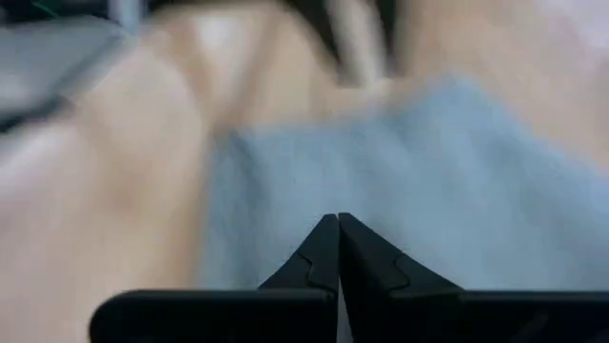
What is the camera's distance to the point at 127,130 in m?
0.217

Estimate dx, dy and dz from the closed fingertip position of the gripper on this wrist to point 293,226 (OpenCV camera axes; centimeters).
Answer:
(-1.6, 0.5, 2.7)

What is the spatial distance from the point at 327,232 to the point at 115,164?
0.161 meters

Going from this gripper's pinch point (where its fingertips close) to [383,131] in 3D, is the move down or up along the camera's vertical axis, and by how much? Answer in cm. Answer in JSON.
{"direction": "up", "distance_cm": 4.2}

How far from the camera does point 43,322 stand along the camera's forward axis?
0.120 meters

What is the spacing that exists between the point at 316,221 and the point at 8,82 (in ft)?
1.255

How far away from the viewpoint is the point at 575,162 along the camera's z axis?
140 mm

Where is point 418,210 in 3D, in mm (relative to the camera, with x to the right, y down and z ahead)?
(49, 16, 134)

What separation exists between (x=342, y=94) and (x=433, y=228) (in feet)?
0.381

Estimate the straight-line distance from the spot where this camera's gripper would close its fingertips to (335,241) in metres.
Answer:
0.028

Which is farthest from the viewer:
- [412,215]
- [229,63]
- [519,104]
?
[229,63]

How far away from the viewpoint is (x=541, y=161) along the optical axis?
0.143m

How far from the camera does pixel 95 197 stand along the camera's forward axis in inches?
6.67

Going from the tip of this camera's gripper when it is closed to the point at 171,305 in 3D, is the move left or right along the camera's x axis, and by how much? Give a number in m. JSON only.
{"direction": "left", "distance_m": 0.026}

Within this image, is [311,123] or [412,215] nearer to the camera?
[412,215]

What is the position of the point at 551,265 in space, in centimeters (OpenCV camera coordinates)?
(8.8, 3.3, 10.9)

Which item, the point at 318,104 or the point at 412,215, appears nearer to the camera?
the point at 412,215

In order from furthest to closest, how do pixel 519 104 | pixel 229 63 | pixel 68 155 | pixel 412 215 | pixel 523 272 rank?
1. pixel 229 63
2. pixel 68 155
3. pixel 519 104
4. pixel 412 215
5. pixel 523 272

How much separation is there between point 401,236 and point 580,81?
0.160 m

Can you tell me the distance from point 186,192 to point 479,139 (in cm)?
15.6

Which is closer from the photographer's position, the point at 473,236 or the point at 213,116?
the point at 473,236

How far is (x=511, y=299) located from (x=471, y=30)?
10.95 inches

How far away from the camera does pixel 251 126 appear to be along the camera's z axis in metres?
0.197

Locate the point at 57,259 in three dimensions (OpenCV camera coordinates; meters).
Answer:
(-0.116, 0.040, 0.142)

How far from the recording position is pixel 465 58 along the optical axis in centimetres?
22.2

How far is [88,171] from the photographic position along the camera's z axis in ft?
0.614

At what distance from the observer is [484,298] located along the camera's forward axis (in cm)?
3.4
